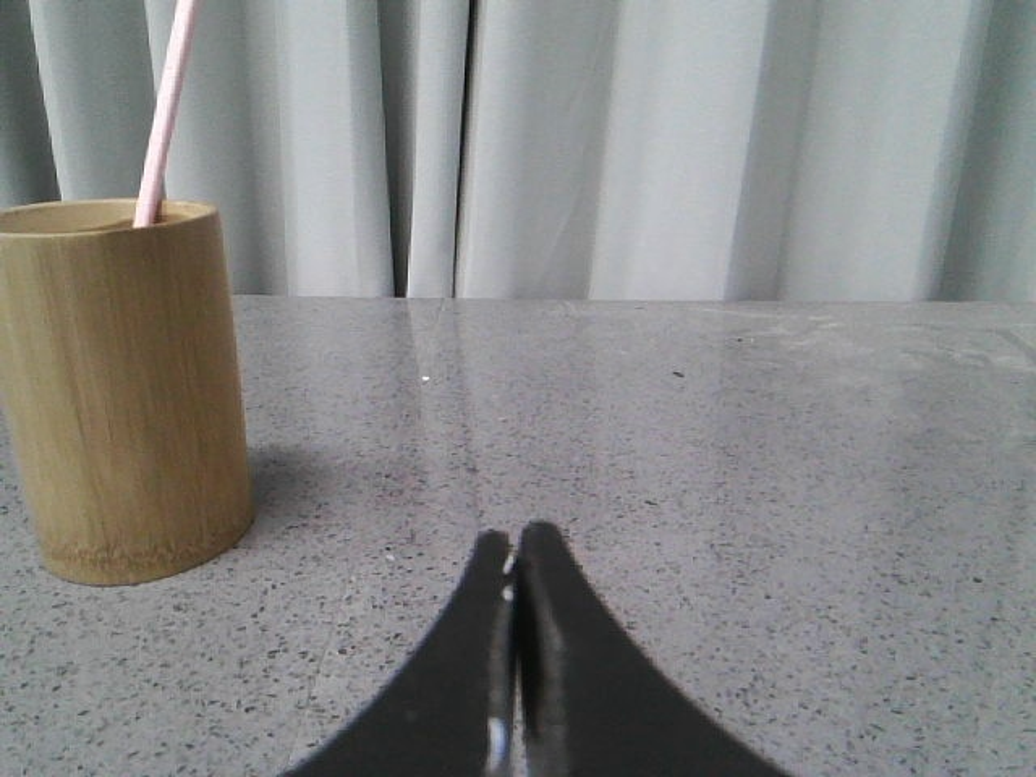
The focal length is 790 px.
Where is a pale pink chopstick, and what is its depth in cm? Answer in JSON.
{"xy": [164, 128], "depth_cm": 32.3}
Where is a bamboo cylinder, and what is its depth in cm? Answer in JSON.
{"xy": [120, 381], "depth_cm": 26.5}
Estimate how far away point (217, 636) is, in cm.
26.5
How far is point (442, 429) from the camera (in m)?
0.43
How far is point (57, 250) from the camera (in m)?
0.25
